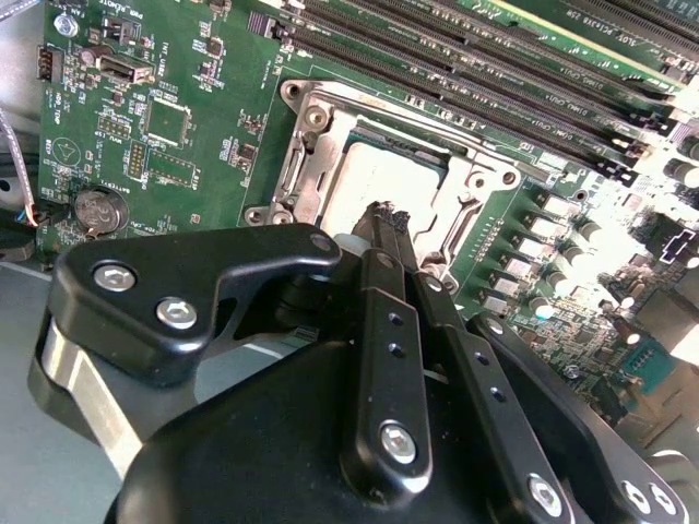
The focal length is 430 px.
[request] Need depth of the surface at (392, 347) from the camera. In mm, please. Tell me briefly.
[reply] 85 mm from the camera.
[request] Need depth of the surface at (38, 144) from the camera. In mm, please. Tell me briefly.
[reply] 197 mm from the camera.
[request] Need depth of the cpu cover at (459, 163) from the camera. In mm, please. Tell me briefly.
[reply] 170 mm from the camera.
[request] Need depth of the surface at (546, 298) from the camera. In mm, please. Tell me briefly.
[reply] 203 mm from the camera.
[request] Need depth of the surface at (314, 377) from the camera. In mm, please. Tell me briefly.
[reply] 78 mm from the camera.
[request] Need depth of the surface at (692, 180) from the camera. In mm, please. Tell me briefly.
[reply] 167 mm from the camera.
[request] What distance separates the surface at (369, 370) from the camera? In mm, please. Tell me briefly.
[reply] Roughly 75 mm.
